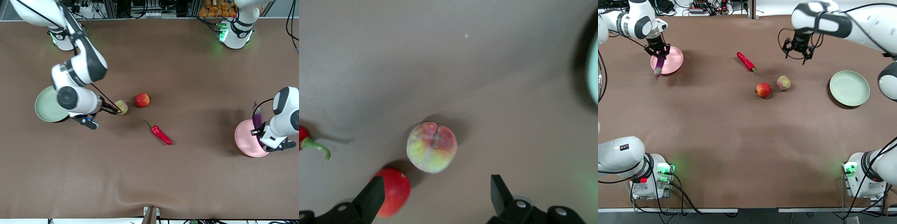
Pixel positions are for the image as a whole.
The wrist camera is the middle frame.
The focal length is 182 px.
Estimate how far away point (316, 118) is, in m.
0.282
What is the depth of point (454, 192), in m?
0.375
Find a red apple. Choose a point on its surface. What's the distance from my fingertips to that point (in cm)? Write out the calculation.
Where the fingertips would meet: at (437, 178), depth ≈ 16.4 cm
Red apple: at (392, 191), depth ≈ 28.7 cm
Ahead = object depth − fingertip depth = 28.7 − 16.4 = 12.3 cm
Right of the fingertips ≈ -8.0 cm
Down from the fingertips ≈ 6.5 cm
Straight-line distance = √(ahead² + right² + down²) = √(12.3² + (-8.0)² + 6.5²) = 16.0 cm
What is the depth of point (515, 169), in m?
0.360
